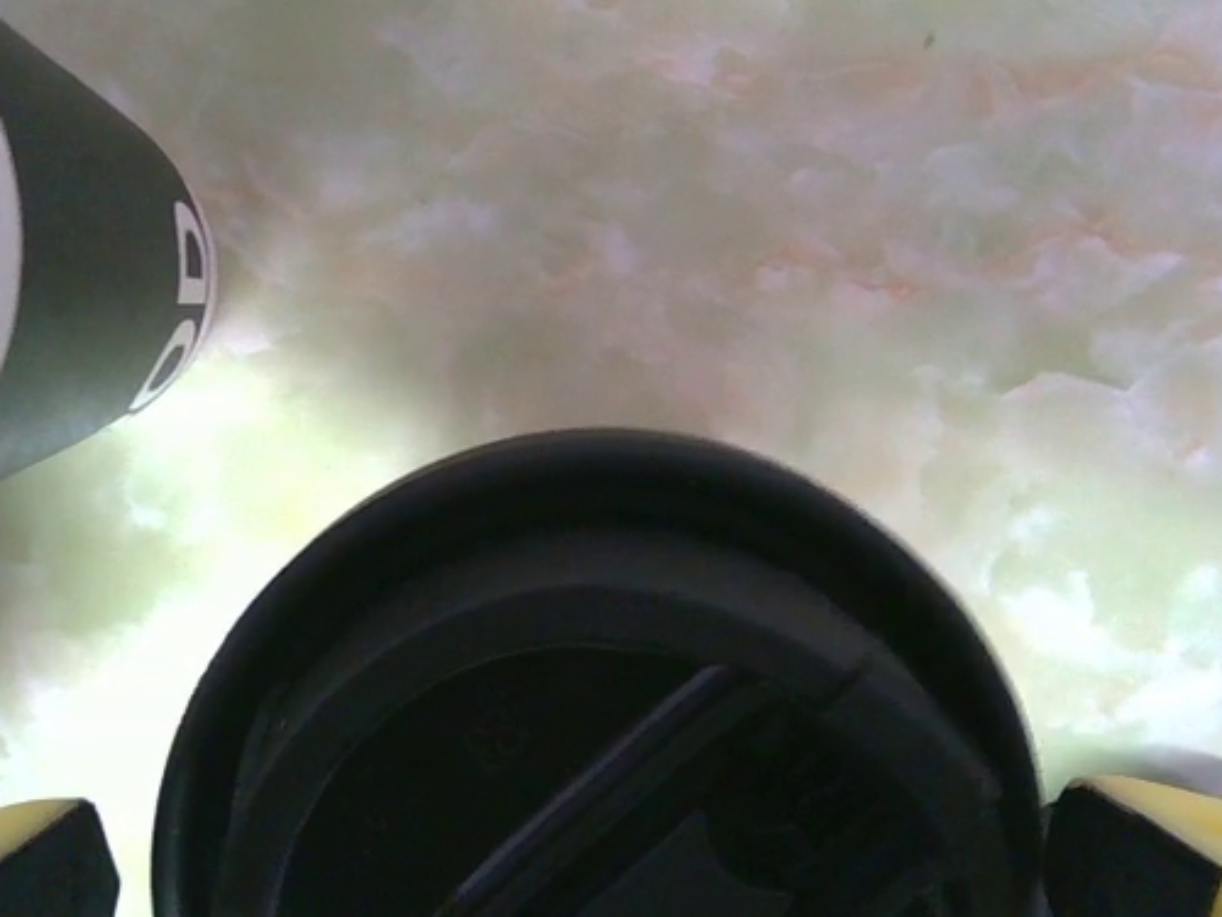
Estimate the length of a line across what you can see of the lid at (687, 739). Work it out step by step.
Physical span ≈ 8.1 cm
Edge pixels: (177, 739), (1025, 739)
Span in pixels = 1025 − 177 = 848 px
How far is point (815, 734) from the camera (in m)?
0.08
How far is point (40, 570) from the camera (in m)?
0.20
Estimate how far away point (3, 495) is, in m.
0.20
